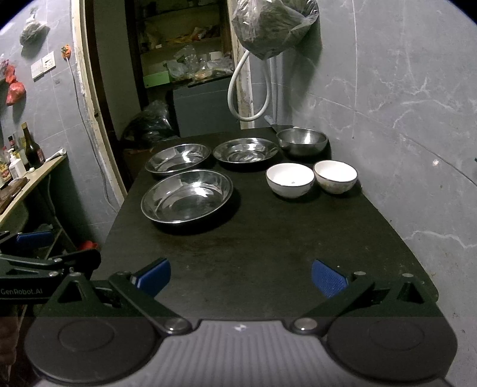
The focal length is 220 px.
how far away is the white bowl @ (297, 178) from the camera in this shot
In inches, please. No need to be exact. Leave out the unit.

16

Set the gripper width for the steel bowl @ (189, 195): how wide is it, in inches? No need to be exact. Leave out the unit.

7

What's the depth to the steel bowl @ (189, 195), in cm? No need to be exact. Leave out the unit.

42

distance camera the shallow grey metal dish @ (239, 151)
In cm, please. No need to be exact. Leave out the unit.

56

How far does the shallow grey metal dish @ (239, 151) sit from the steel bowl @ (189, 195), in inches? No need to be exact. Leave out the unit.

8

